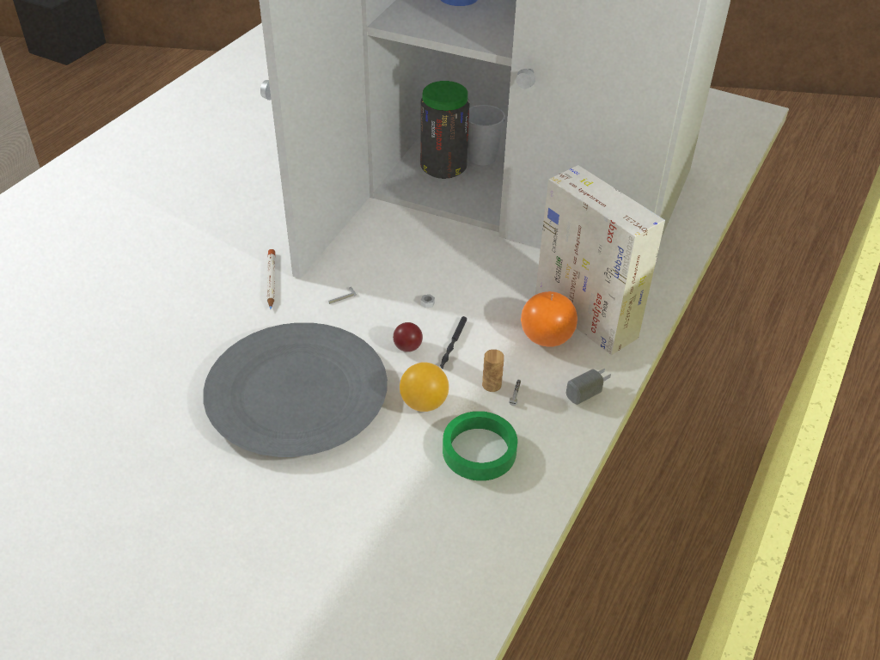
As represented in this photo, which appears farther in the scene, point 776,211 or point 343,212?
point 776,211

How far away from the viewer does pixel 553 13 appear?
125.8cm

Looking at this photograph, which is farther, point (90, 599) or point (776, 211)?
point (776, 211)

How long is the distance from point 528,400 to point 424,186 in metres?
0.504

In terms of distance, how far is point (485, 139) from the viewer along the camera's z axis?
5.355 feet

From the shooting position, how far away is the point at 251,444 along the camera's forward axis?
1.205 metres

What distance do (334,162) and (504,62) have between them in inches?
11.91

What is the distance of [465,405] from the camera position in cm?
128.1

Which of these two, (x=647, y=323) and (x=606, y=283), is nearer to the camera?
(x=606, y=283)

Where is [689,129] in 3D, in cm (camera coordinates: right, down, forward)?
(38.8, -31.2, 146.0)

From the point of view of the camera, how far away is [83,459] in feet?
3.948

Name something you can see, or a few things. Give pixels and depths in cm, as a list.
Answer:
- plug (585, 386): 126.5 cm
- box (598, 255): 127.9 cm

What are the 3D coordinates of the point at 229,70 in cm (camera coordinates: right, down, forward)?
(-43.3, -53.4, 193.5)

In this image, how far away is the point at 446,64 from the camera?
5.783 ft

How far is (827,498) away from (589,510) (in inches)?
23.51

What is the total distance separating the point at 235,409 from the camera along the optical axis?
4.125ft

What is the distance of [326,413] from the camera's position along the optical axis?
4.134 ft

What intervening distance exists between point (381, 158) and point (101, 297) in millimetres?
510
